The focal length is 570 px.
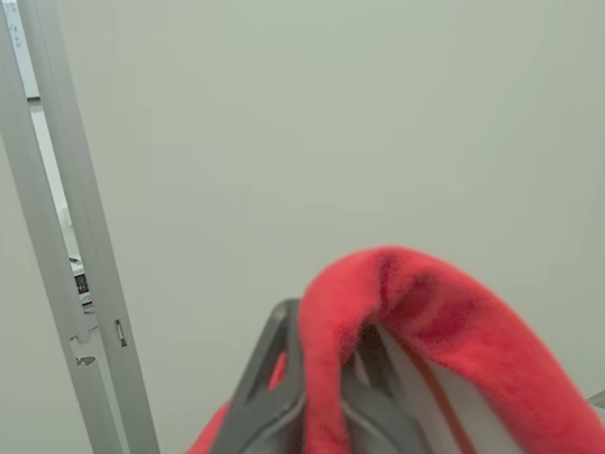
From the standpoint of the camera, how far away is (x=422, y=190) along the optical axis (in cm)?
86.7

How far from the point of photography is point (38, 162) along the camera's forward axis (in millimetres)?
596

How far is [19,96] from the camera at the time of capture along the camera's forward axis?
0.581 m

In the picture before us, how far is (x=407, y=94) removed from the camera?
0.827 metres

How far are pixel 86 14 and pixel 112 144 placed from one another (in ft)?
0.438

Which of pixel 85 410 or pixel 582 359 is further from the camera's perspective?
pixel 582 359

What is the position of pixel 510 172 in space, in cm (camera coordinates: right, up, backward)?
(34.0, 8.8, -94.4)

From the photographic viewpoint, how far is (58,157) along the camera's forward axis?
2.006 ft

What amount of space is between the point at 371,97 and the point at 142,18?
31.7 cm

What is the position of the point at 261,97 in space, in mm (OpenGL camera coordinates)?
(-51, 159, -724)

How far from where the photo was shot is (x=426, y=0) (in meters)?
0.812

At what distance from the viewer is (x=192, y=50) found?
67.2cm

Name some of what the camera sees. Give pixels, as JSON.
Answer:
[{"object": "red fabric", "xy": [328, 334]}]

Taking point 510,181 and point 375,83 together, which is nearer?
point 375,83

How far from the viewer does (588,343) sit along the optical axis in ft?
3.584

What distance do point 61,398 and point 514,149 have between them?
76.3cm

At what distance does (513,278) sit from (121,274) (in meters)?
0.664

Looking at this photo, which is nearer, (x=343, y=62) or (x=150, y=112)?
(x=150, y=112)
